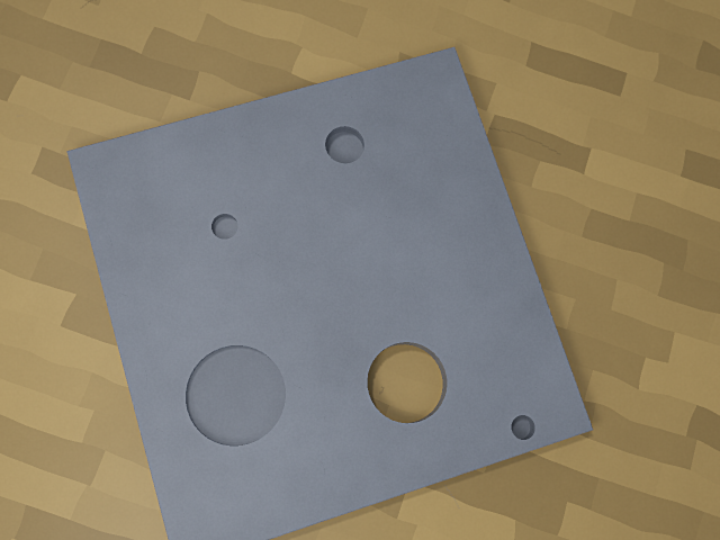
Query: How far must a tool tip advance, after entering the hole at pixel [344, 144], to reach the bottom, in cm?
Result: About 0.8 cm.
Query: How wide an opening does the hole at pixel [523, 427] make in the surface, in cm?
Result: About 1.1 cm.
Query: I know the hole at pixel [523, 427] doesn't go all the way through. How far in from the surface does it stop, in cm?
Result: About 0.8 cm.
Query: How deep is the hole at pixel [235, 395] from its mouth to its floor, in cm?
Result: About 0.4 cm.
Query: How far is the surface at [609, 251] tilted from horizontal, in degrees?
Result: About 0°.
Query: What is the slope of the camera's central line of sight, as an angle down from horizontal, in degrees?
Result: About 79°.
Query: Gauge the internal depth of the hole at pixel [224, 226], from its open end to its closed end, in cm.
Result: About 0.5 cm.
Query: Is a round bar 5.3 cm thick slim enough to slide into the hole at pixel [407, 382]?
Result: Nope.
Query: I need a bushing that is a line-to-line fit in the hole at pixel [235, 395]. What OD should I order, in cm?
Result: About 4.3 cm.
